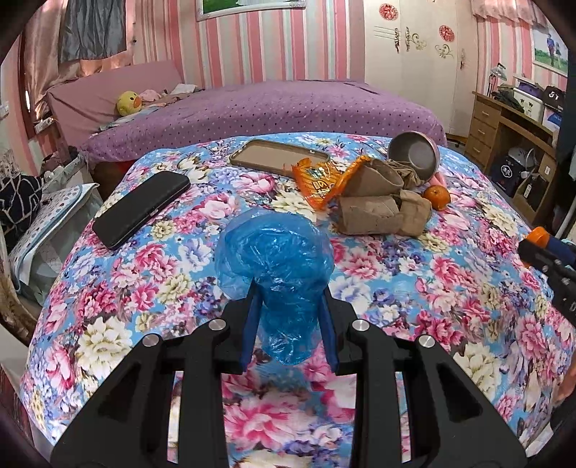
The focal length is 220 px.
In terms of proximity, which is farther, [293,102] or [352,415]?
[293,102]

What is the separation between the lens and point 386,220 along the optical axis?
0.189m

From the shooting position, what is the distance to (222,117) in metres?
0.845

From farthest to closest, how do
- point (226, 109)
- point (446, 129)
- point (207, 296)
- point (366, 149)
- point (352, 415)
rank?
point (446, 129), point (226, 109), point (366, 149), point (207, 296), point (352, 415)

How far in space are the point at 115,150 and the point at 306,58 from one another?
7.762 ft

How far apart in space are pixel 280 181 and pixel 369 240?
5.66 inches

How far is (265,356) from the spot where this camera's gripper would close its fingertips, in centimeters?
5.2

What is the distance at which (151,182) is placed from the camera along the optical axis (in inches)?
11.28

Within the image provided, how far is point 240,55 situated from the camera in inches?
81.88

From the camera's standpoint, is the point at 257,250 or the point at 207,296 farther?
the point at 207,296

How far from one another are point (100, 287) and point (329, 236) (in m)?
0.245

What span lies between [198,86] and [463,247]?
3149 mm

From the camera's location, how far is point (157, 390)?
0.150ft

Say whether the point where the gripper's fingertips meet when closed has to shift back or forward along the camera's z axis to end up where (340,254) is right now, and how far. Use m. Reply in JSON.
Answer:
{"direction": "forward", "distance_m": 0.067}

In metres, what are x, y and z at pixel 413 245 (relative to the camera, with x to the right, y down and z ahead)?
(0.127, 0.016, 0.199)

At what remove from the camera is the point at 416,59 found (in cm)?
152.8

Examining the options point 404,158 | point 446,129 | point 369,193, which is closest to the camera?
point 369,193

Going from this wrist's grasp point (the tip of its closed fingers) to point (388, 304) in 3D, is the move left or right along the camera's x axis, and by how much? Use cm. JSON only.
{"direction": "right", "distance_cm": 7.8}

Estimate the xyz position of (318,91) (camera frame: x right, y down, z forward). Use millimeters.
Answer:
(178, -788, 1098)

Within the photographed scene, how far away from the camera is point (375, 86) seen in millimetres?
1814

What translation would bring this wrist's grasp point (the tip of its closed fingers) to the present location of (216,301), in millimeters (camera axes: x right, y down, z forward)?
(-57, 23, 35)

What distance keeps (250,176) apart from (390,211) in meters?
0.194

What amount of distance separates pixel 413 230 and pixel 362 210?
61 millimetres

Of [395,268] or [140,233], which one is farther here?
[140,233]

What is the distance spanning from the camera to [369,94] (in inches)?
43.16

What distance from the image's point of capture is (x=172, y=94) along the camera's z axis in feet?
5.942

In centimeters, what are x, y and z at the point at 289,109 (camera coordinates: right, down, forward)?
(0.6, -50.6, 84.8)
